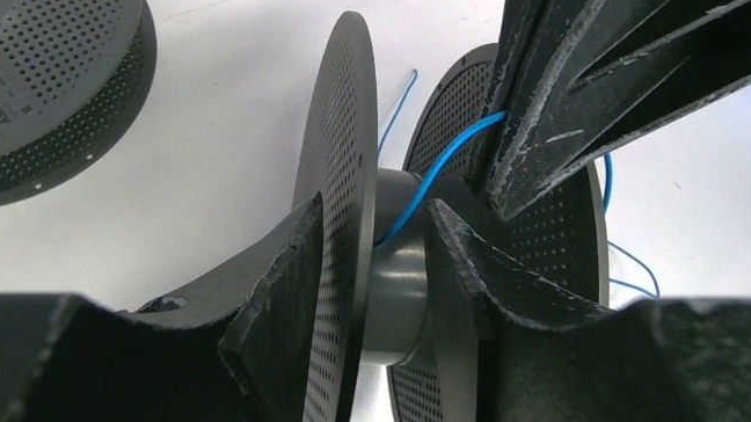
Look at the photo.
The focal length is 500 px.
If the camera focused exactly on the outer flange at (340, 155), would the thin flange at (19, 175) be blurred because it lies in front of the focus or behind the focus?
Behind the focus
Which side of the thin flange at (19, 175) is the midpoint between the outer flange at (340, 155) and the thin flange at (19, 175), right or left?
Right
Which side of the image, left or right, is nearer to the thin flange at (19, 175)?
Left
